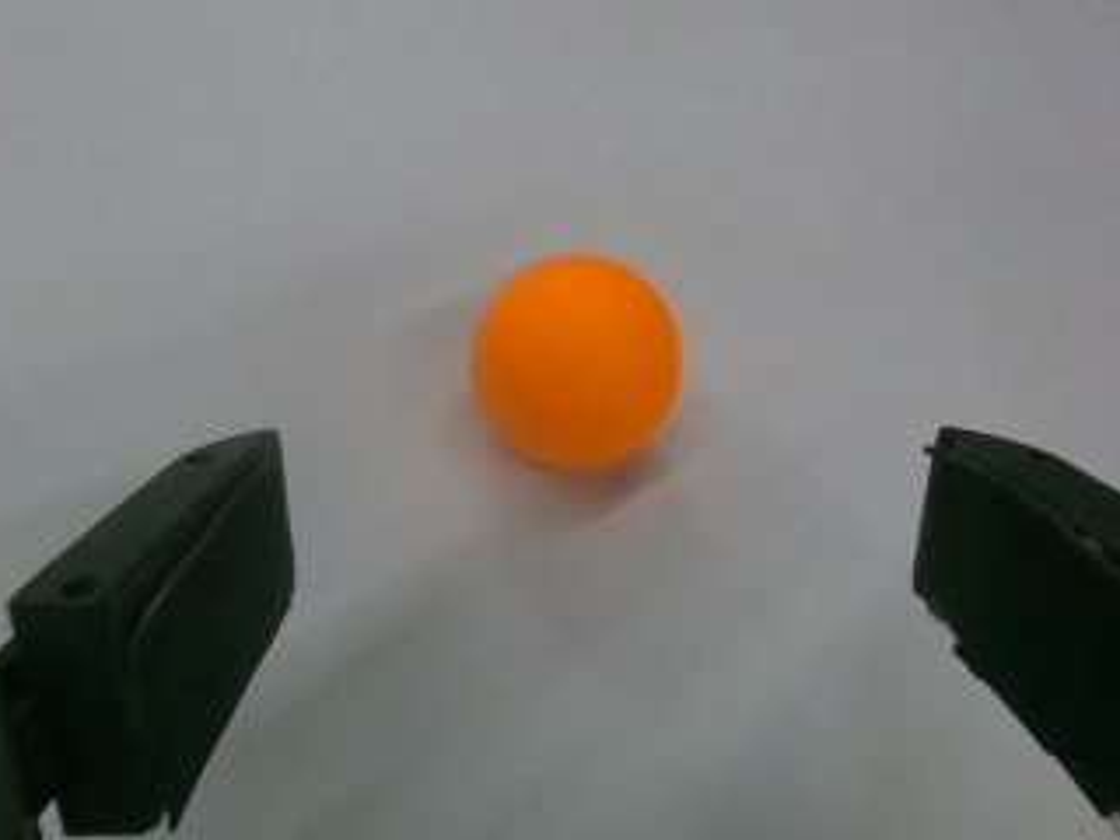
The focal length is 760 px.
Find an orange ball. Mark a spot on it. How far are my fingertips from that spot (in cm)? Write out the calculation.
Where the fingertips would meet: pixel (593, 470), depth ≈ 11.4 cm
Orange ball: pixel (575, 355), depth ≈ 12.9 cm
Ahead = object depth − fingertip depth = 12.9 − 11.4 = 1.5 cm
Right of the fingertips ≈ -0.2 cm
Down from the fingertips ≈ -1.9 cm
Total distance = √(ahead² + right² + down²) = √(1.5² + (-0.2)² + (-1.9)²) = 2.4 cm
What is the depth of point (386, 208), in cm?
18.7
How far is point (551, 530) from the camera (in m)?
0.146
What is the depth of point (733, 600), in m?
0.145
